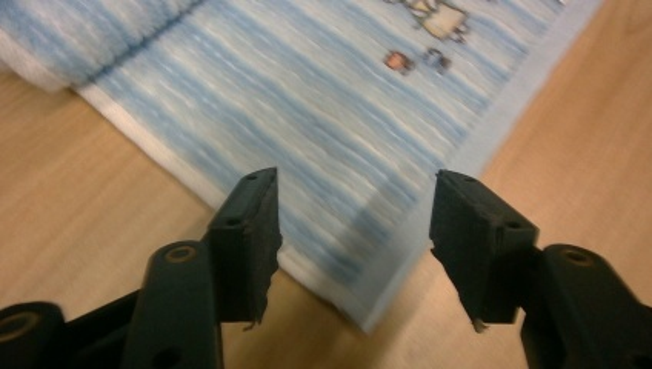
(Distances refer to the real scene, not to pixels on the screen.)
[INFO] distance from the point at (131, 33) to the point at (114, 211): 8 centimeters
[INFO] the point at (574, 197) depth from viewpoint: 14 centimeters
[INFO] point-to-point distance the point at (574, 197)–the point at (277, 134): 13 centimeters
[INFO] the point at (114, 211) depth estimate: 13 centimeters
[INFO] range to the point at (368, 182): 14 centimeters
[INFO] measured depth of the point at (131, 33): 14 centimeters
